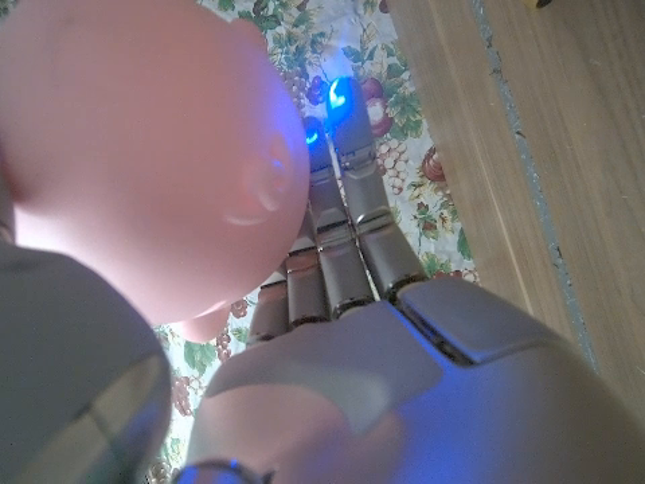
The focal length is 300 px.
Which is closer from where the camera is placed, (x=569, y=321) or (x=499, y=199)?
(x=569, y=321)

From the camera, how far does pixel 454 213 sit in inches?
22.78

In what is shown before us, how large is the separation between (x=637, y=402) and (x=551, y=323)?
10.2 cm

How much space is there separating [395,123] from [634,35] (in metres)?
0.398

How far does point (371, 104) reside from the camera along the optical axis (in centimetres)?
56.3

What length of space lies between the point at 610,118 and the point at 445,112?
0.269 metres

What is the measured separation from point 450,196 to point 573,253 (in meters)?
0.294

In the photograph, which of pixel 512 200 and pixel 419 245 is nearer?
pixel 512 200

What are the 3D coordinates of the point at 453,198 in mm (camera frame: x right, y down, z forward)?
(231, -71, 565)

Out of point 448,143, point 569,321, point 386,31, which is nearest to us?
point 569,321

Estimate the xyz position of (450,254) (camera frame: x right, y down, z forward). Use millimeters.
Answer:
(236, 23, 588)

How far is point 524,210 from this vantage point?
347mm

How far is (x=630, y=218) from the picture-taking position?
222 mm

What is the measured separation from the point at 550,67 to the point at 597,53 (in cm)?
4.0

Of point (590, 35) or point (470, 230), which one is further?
point (470, 230)

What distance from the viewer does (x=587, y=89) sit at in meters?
0.218

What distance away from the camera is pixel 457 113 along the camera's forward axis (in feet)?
1.388

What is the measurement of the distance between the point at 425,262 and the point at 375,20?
16.05 inches

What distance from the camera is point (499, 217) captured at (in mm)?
413

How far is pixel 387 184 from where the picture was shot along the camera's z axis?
0.577 meters

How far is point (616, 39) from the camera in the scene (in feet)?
0.618

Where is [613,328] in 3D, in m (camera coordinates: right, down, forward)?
(0.244, 0.068, 0.279)

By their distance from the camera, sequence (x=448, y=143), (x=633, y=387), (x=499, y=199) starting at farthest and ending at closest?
1. (x=448, y=143)
2. (x=499, y=199)
3. (x=633, y=387)
